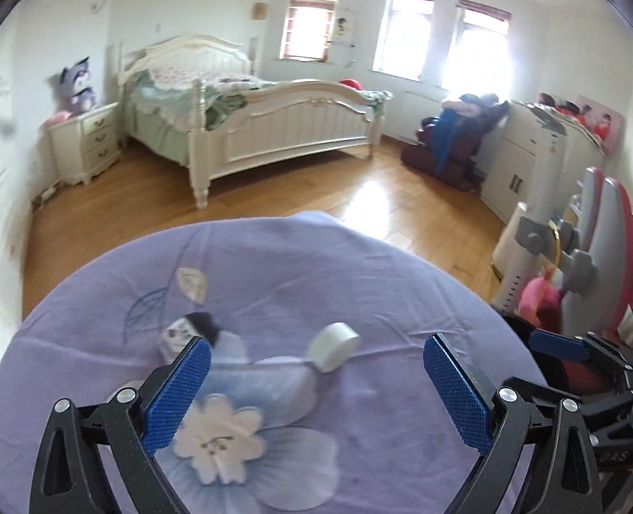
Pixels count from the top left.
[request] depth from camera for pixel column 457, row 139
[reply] Around 2023 millimeters.
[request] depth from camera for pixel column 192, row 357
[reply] Around 87 millimeters.
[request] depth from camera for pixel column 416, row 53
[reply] Around 2449 millimeters.
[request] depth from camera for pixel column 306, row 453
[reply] Around 134 millimeters.
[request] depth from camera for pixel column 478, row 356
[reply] Around 197 millimeters.
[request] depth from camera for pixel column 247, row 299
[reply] Around 223 millimeters.
